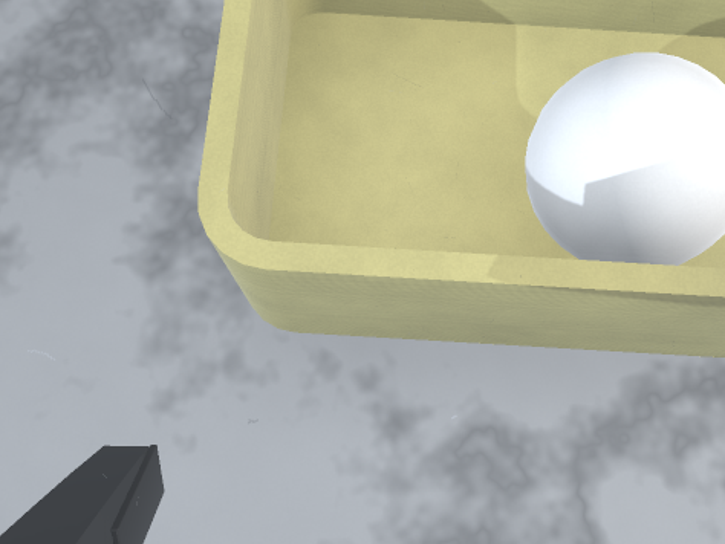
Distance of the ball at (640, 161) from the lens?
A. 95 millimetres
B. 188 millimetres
B
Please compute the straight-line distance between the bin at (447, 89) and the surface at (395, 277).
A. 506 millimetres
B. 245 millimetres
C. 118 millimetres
C
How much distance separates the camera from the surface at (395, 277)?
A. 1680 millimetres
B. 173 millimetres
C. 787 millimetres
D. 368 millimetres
B
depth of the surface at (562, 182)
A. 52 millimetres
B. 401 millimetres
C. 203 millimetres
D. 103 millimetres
C
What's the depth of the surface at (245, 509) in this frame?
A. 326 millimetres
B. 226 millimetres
B
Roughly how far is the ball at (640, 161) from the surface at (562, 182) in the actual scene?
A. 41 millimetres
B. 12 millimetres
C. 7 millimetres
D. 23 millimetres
D
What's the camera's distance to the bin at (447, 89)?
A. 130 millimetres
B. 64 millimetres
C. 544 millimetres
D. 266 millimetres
D
